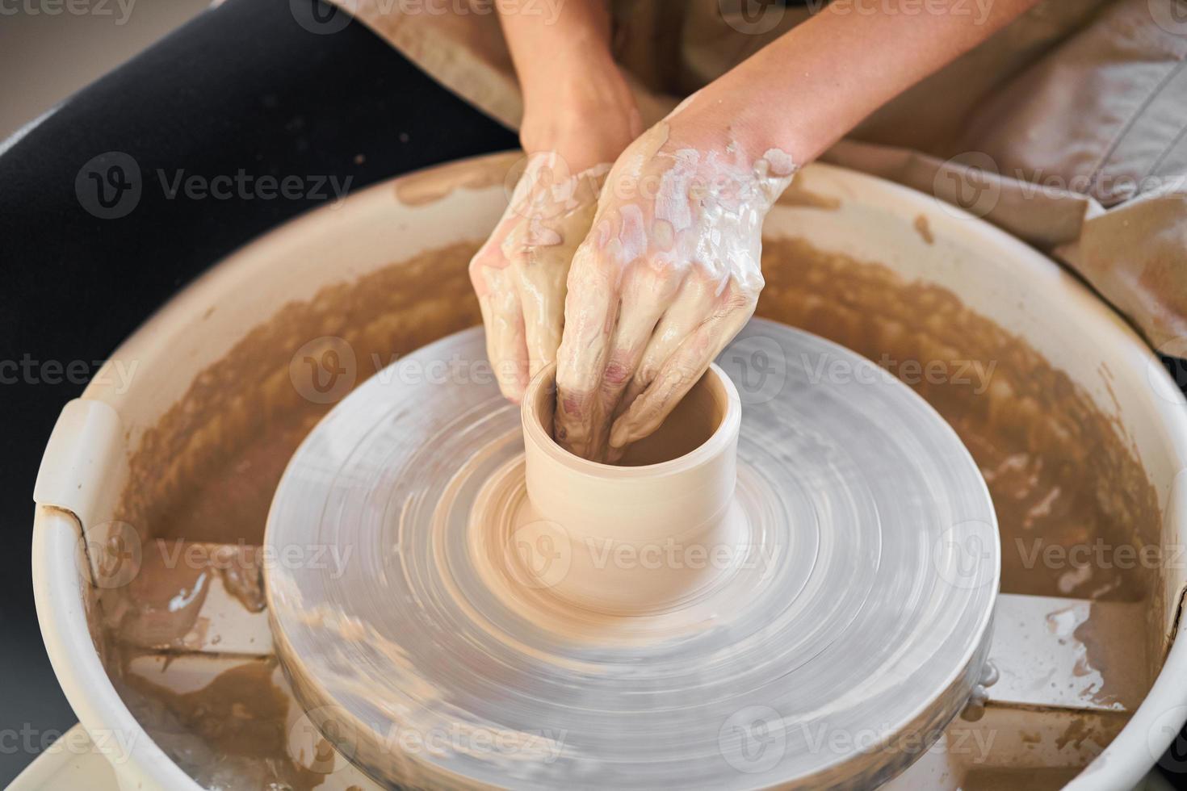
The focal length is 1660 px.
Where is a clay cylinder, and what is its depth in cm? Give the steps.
Pixel: (638, 503)
Edges: (540, 586), (737, 437)
Size in pixels = sqrt((737 - 540)^2 + (586 - 437)^2) = 247 px
Real size ≈ 10.0 cm
Distance from the camera = focal length * real size / size in pixels = 1660 * 10.0 / 247 = 67.2 cm
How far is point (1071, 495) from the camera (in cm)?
80.4
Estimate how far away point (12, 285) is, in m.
0.747
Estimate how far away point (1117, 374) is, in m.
0.756
